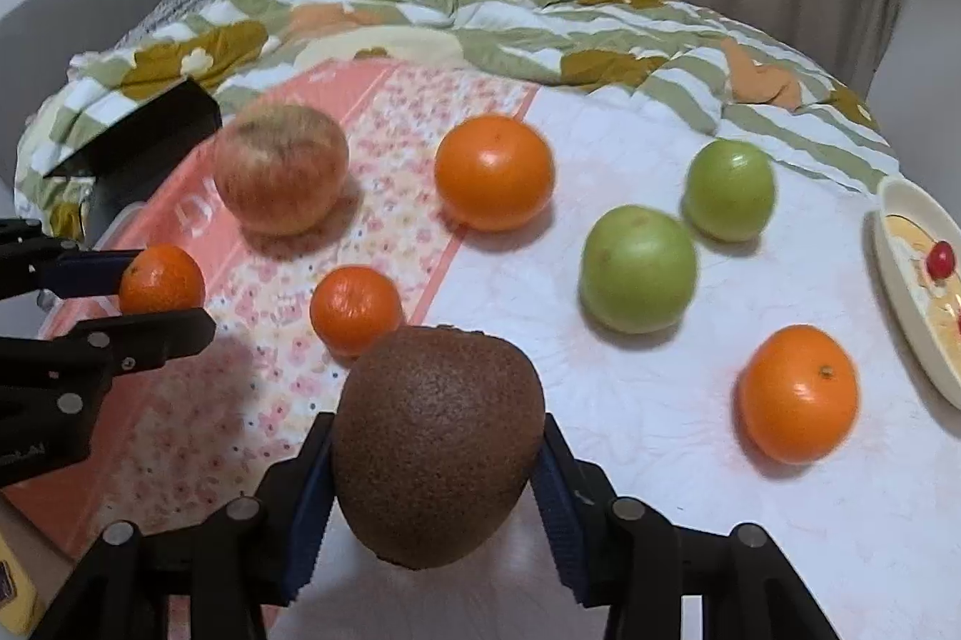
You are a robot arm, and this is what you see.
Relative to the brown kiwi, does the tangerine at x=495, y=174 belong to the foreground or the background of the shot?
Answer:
the background
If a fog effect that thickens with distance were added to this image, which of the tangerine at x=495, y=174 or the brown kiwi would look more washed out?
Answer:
the tangerine
